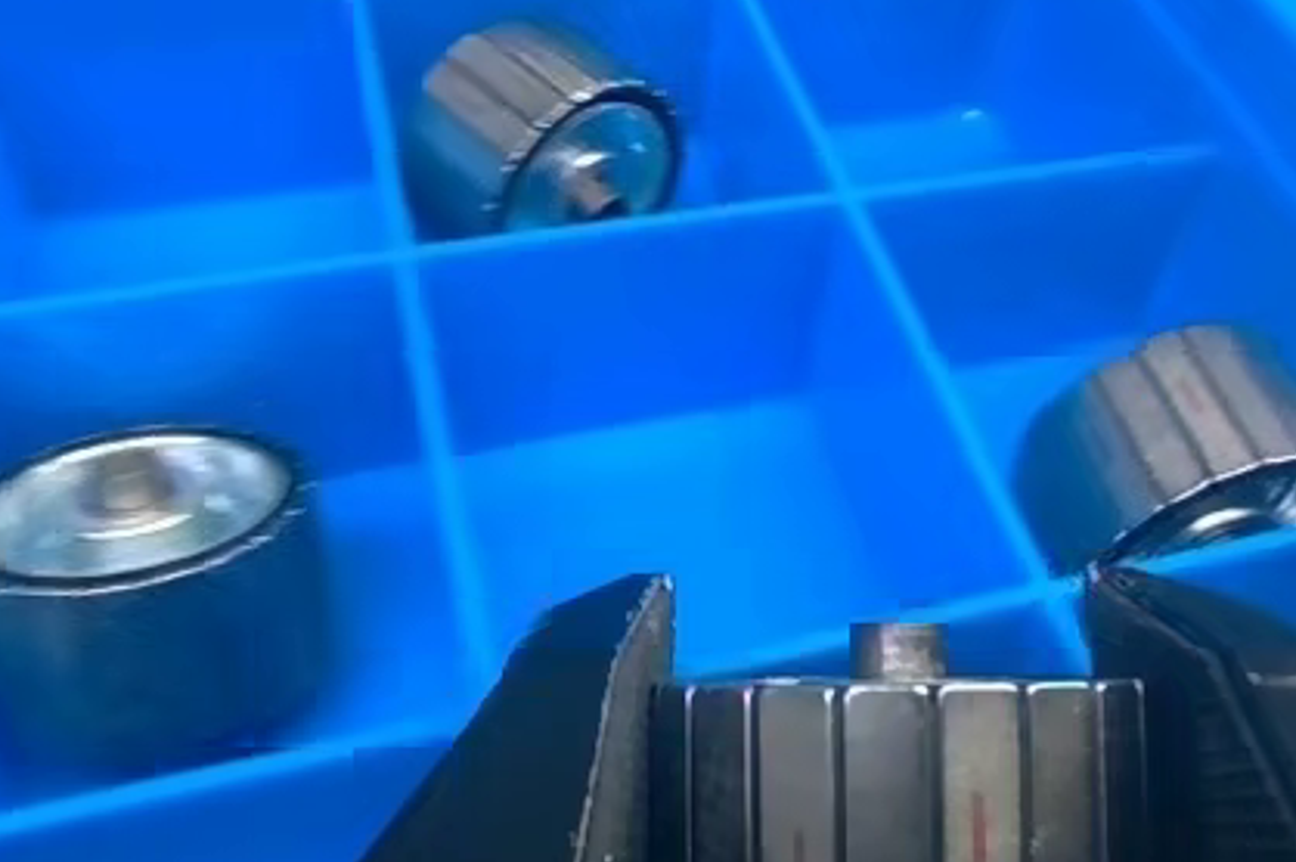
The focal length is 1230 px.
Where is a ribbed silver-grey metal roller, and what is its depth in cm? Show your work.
Pixel: (906, 857)
Edge pixels: (652, 835), (1139, 835)
Size in pixels = 1139 - 652 = 487 px
Physical size ≈ 3.1 cm
Depth = focal length · physical size / size in pixels = 1230 · 3.1 / 487 = 7.8 cm
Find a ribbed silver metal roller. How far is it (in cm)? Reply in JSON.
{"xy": [1189, 444], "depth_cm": 13.0}
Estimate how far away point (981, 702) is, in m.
0.07
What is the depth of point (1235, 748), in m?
0.07
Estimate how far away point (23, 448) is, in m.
0.13
